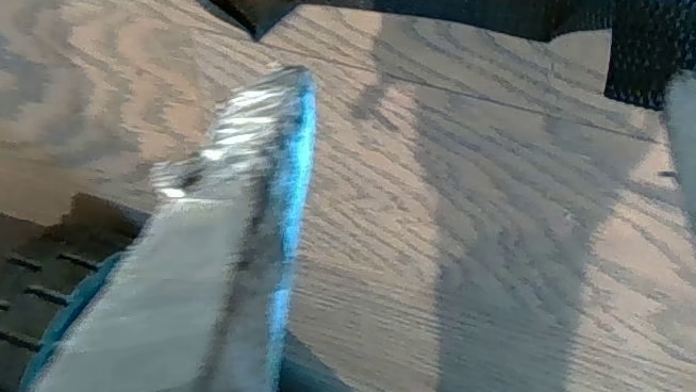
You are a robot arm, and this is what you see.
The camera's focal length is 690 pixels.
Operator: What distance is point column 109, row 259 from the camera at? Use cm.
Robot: 40.8
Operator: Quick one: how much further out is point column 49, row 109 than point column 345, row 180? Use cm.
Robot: 6.1
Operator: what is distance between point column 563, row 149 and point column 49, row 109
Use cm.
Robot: 30.1
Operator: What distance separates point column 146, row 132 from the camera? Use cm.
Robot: 40.3
